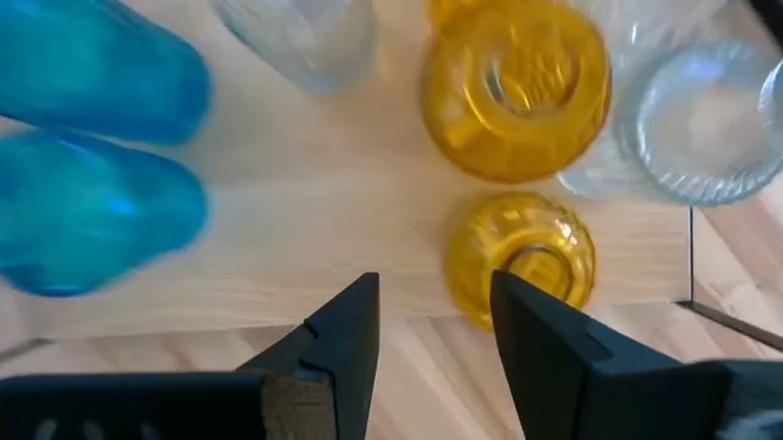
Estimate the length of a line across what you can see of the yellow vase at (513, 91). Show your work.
Physical span ≈ 6.4 cm
Edges: (422, 91), (609, 91)
Span in pixels = 609 - 422 = 187 px
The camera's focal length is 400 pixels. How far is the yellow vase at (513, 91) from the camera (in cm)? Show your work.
Distance from the camera = focal length · physical span / span in pixels = 400 · 6.4 / 187 = 13.7 cm
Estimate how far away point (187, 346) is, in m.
0.292
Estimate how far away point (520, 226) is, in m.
0.140
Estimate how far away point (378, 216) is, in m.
0.232
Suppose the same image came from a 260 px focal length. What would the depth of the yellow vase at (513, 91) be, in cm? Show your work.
Distance from the camera = focal length · physical span / span in pixels = 260 · 6.4 / 187 = 8.9 cm
